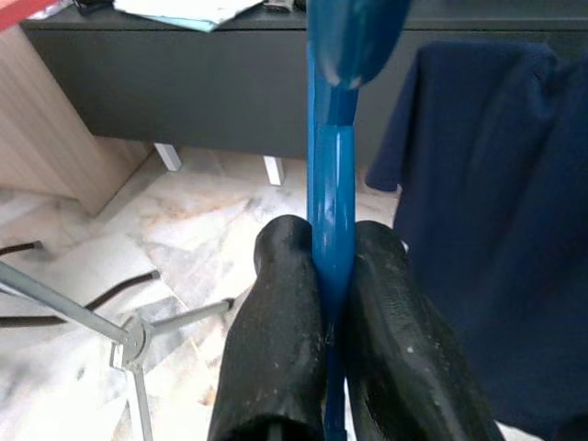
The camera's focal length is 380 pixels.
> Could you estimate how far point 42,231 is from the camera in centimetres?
Roughly 119.5 centimeters
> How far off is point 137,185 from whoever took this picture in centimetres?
Roughly 128.1 centimeters
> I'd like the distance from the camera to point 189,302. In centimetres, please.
Roughly 95.8 centimeters
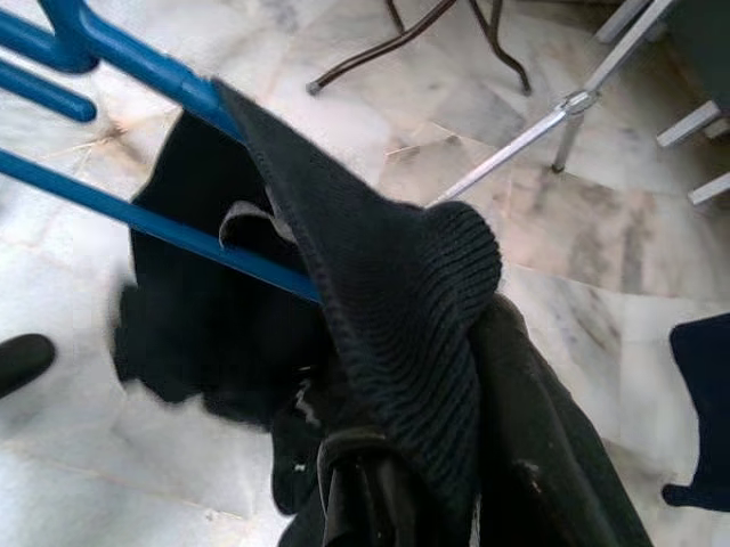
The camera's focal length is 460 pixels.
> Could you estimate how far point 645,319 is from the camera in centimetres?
Roughly 106.9 centimeters
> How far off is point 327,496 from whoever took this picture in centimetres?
Roughly 6.1 centimeters
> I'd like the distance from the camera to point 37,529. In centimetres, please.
Roughly 61.4 centimeters
